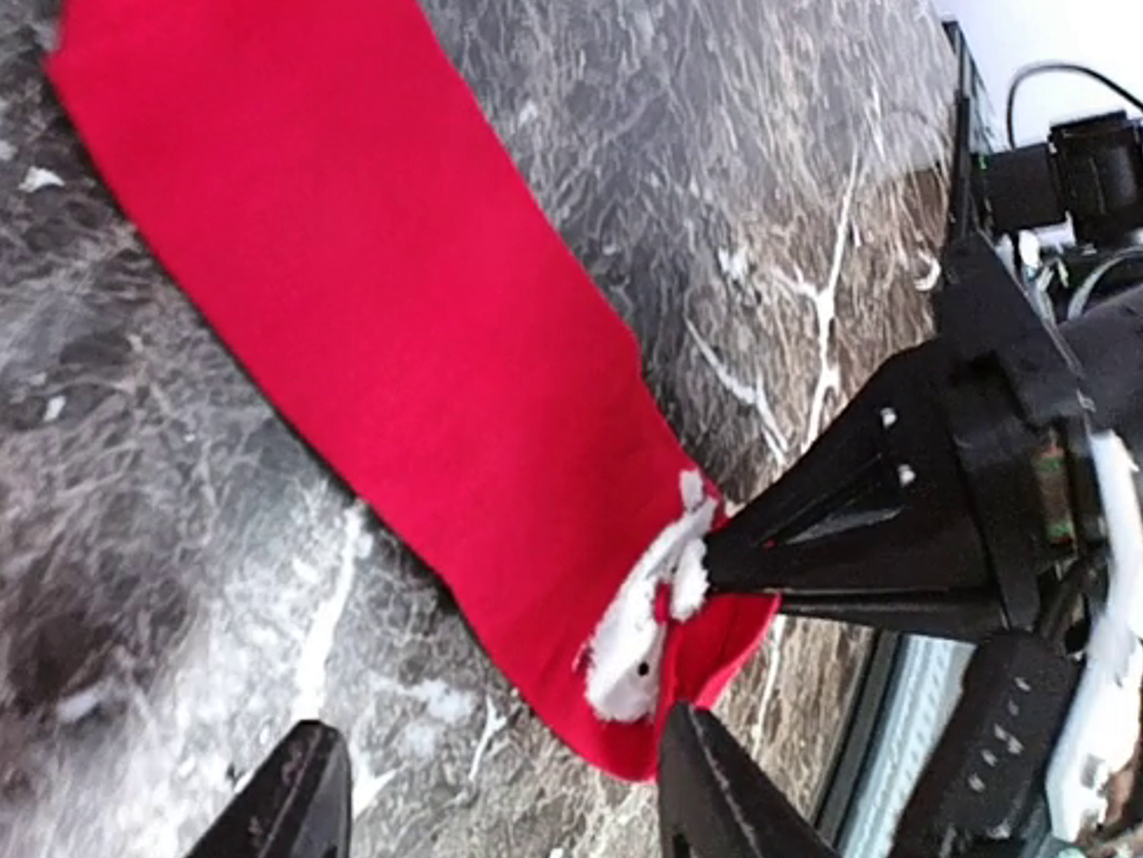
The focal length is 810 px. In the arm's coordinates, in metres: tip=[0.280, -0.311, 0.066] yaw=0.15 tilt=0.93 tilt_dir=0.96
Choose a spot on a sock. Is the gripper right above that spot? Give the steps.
Sock: pixel (268, 104)
Where the gripper would land: (291, 669)
Error right in the image ≈ -0.010 m
Error up in the image ≈ 0.100 m
Image right, in the arm's axes = (cos(yaw), sin(yaw)) = (cos(0.15), sin(0.15)) = (0.989, 0.149)
Image up, in the arm's axes = (-sin(yaw), cos(yaw)) = (-0.149, 0.989)
Move = error right * image right + error up * image up = -0.010 * (0.989, 0.149) + 0.100 * (-0.149, 0.989) = (-0.025, 0.097) m
Goal = tip + move = (0.280, -0.311) + (-0.025, 0.097) = (0.255, -0.214) m
Distance to move = sqrt((-0.025)^2 + 0.097^2) = 0.100 m
Lined up (within 0.02 m)? 0.100 >= 0.02, so no
